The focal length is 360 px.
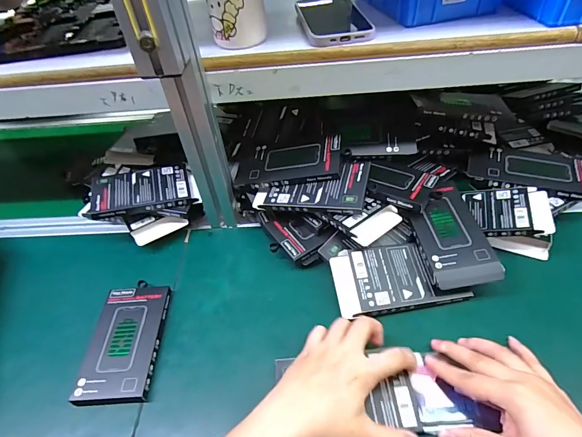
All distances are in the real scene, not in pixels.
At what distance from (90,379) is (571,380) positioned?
49.3cm

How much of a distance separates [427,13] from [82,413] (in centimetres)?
57.4

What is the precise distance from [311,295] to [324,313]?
0.029m

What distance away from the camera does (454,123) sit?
1.711ft

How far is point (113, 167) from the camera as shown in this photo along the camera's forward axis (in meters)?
0.562

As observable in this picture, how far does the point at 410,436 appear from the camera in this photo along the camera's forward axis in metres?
0.320

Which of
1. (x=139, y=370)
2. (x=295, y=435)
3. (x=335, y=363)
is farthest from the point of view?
(x=139, y=370)

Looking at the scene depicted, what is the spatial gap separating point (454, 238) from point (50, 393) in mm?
487

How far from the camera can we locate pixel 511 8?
1.397ft

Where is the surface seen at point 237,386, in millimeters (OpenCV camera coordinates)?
(-57, 179, 379)

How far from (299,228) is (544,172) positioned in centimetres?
34.2

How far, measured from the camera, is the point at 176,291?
1.515ft

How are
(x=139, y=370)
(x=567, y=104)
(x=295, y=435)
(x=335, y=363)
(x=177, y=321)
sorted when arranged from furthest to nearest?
(x=567, y=104), (x=177, y=321), (x=139, y=370), (x=335, y=363), (x=295, y=435)

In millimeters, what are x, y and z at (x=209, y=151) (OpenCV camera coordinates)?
(-102, -84, 445)

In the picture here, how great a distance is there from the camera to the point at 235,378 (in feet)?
1.261

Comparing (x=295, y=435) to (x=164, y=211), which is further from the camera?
(x=164, y=211)

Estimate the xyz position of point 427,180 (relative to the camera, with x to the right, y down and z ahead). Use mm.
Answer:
(180, -50, 471)

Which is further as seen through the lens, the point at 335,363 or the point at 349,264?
the point at 349,264

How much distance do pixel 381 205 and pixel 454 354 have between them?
19.0cm

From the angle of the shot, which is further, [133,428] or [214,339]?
[214,339]

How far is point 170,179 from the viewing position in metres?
0.526

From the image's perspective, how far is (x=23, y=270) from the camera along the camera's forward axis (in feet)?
1.611

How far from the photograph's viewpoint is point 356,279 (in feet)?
1.387
